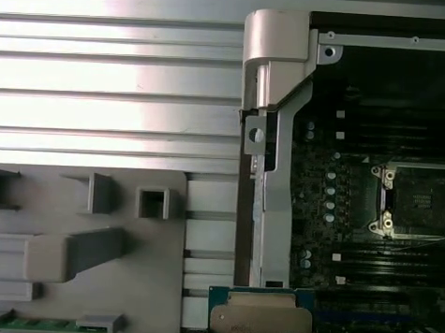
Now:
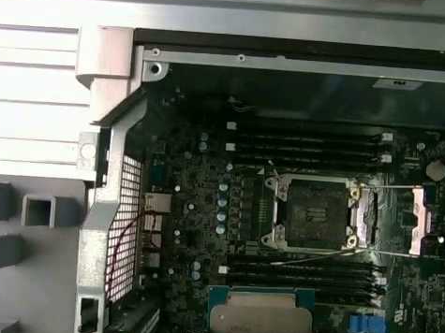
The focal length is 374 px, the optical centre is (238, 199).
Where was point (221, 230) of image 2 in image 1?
[331, 218]
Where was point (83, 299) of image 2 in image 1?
[267, 282]
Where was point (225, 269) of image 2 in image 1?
[339, 257]
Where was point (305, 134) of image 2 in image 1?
[409, 122]
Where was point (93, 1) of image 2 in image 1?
out of view
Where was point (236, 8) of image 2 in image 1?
out of view
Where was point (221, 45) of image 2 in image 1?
[395, 28]
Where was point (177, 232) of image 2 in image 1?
hidden
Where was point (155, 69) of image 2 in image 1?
[329, 52]
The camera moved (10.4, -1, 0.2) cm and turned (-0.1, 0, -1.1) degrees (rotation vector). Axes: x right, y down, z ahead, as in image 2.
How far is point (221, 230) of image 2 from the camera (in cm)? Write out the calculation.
Same point in image 1: (331, 218)
Lens distortion: small
Corrected for the turn = (331, 218) rotated by (0.1, 0, 1.1) degrees = (331, 219)
Shift in x = 331 − 221 = 110 px
Pixels from centre = 331 − 238 = 93 px
Depth = (focal length × move right − pixels from centre × move ahead) ÷ shift = (374 × 10.4 − 93 × 0.2) ÷ 110 = (3889.6 − 18.6) ÷ 110 = 3871 ÷ 110 = 35.2 cm
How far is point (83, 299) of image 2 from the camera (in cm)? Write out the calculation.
Same point in image 1: (267, 282)
Lens distortion: small
Corrected for the turn = (267, 282) rotated by (0.1, 0, 1.1) degrees = (265, 282)
Shift in x = 265 − 83 = 182 px
Pixels from centre = 265 − 238 = 27 px
Depth = (focal length × move right − pixels from centre × move ahead) ÷ shift = (374 × 10.4 − 27 × 0.2) ÷ 182 = (3889.6 − 5.4) ÷ 182 = 3884.2 ÷ 182 = 21.3 cm
